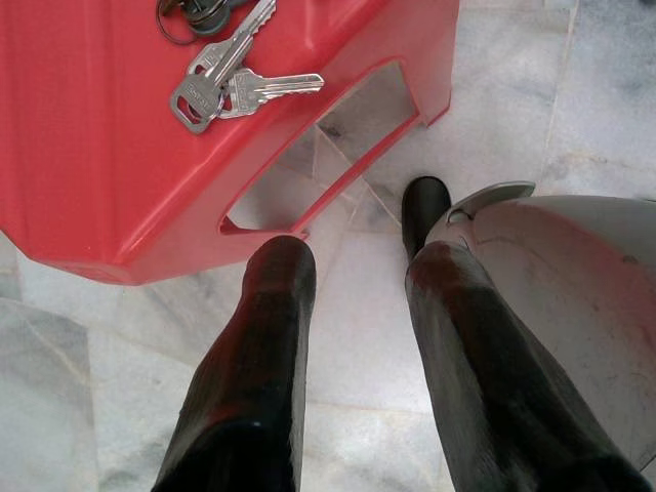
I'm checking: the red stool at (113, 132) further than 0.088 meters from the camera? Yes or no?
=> Yes
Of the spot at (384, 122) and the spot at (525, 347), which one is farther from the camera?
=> spot at (384, 122)
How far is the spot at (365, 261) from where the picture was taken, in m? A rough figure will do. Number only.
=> 0.64
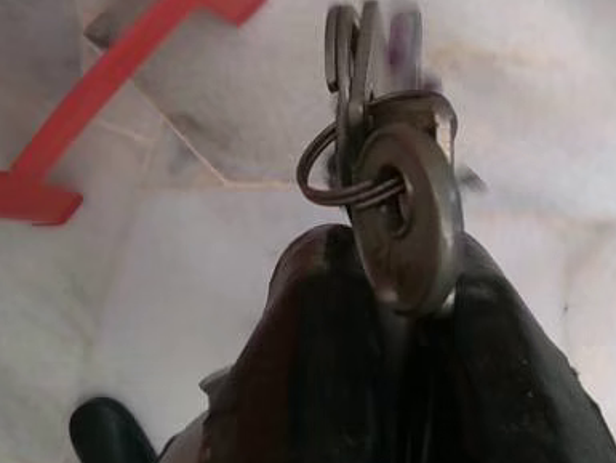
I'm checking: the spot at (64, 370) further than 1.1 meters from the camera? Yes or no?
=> No
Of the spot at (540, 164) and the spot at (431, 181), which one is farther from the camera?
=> spot at (540, 164)
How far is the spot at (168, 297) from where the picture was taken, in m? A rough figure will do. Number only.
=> 0.68
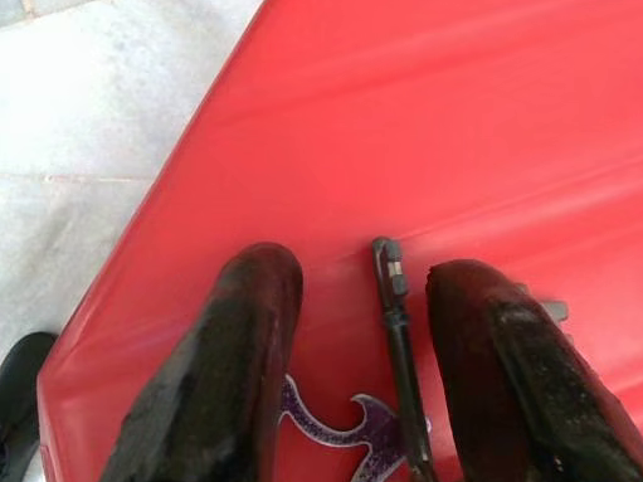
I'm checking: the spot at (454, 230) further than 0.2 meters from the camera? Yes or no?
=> No
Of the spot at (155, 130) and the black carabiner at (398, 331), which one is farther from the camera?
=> spot at (155, 130)
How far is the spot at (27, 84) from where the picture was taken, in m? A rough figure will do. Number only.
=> 0.61
